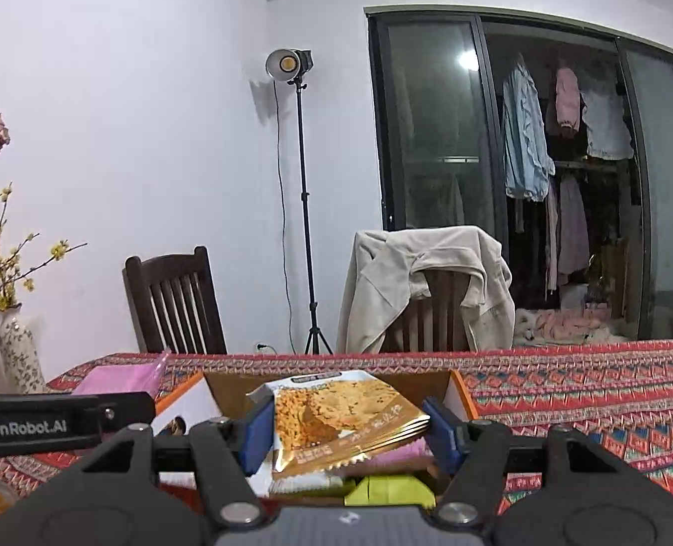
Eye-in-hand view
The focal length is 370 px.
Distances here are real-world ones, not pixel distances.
point-to-point distance point (355,189)–point (356,114): 0.4 metres
point (394,270) → point (176,514) length: 1.2 metres
nearer the camera, point (176,514) or point (548,442): point (176,514)
point (436,61) to point (572,441) dist: 2.3 metres
depth order point (356,114) vs point (394,270) - farther: point (356,114)
